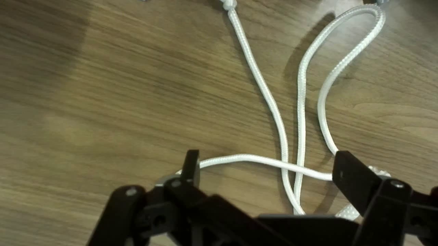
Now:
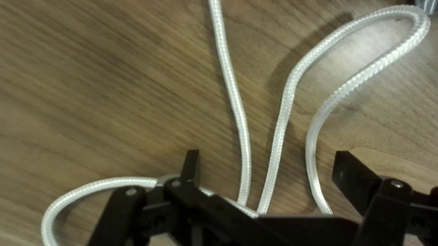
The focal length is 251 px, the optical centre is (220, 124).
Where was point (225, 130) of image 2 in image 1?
[262, 115]
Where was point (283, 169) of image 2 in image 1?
[309, 132]
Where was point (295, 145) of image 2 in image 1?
[312, 112]
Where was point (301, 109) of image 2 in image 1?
[312, 87]
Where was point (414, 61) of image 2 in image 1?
[385, 33]
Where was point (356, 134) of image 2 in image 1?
[355, 95]
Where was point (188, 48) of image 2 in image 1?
[226, 65]
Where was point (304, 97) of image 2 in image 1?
[312, 78]
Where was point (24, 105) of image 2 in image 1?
[127, 131]
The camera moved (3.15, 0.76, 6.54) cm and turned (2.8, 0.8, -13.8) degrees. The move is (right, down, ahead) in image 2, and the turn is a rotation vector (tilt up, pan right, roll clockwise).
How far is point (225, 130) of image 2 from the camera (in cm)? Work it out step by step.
Same point in image 1: (262, 115)
Lens distortion: small
With the camera's turn undone = (262, 115) rotated by (-2.8, -0.8, 13.8) degrees = (258, 137)
Shift in x = 258 − 225 = 33 px
Pixels from centre = 258 − 220 = 38 px
Depth = (focal length × move right − pixels from centre × move ahead) ÷ shift = (251 × 3.15 − 38 × 6.54) ÷ 33 = (790.65 − 248.52) ÷ 33 = 542.13 ÷ 33 = 16.4 cm
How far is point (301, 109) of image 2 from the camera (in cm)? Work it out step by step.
Same point in image 1: (312, 87)
Lens distortion: small
With the camera's turn undone = (312, 87) rotated by (-2.8, -0.8, 13.8) degrees = (312, 122)
Shift in y = 122 − 109 = 13 px
Pixels from centre = 122 − 124 = -2 px
Depth = (focal length × move down − pixels from centre × move ahead) ÷ shift = (251 × 0.76 − (-2) × 6.54) ÷ 13 = (190.76 − (-13.08)) ÷ 13 = 203.84 ÷ 13 = 15.7 cm
